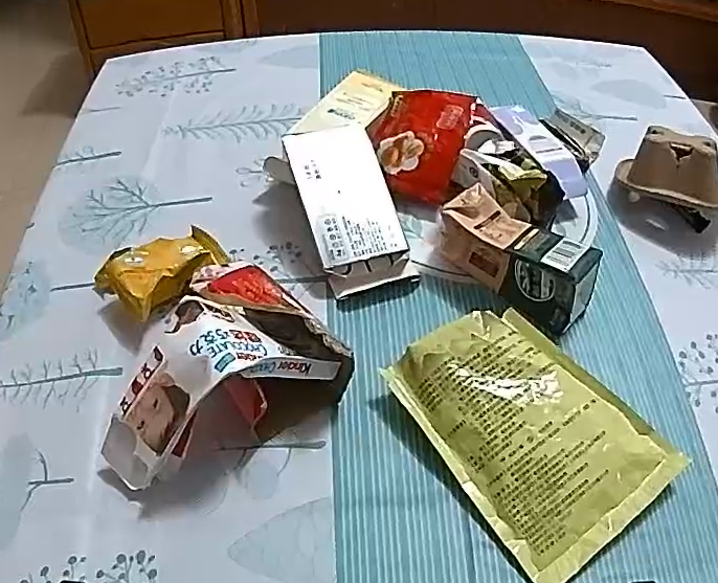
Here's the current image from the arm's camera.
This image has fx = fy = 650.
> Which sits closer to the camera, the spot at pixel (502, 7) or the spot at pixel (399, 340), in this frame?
the spot at pixel (399, 340)
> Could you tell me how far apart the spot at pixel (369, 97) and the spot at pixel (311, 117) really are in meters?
about 0.057 m
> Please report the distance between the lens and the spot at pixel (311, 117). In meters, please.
about 0.499 m
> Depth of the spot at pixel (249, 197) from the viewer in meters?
about 0.498 m
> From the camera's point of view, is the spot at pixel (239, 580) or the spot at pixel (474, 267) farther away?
the spot at pixel (474, 267)
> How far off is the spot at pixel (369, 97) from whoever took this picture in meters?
about 0.522 m
